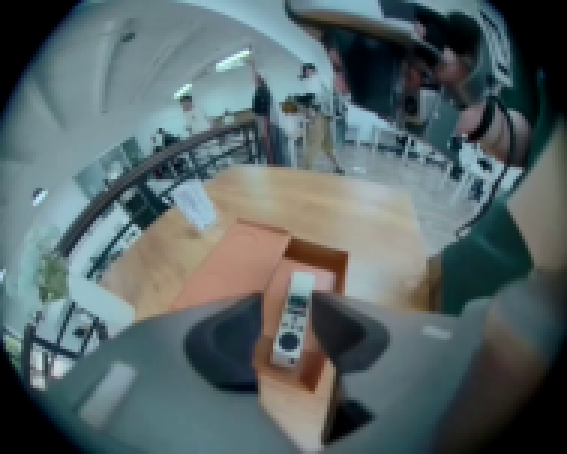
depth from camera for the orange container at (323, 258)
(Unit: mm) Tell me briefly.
About 270 mm from the camera.
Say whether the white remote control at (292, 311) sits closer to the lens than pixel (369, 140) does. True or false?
true
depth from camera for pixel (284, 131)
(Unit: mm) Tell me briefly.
Maybe 1045 mm.
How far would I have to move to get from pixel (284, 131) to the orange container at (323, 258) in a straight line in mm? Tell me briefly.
roughly 1210 mm
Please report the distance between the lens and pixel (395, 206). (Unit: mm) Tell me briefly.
About 396 mm from the camera.
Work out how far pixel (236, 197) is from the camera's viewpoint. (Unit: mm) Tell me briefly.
520 mm or so.
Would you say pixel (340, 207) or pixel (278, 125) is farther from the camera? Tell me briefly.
Pixel (278, 125).
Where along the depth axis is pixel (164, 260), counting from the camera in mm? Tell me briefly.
About 333 mm from the camera.
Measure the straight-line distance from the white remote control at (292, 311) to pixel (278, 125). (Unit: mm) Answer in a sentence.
It comes to 1312 mm.
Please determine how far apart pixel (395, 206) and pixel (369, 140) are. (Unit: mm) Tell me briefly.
About 3837 mm.
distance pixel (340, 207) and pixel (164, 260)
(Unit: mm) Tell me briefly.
roughly 594 mm
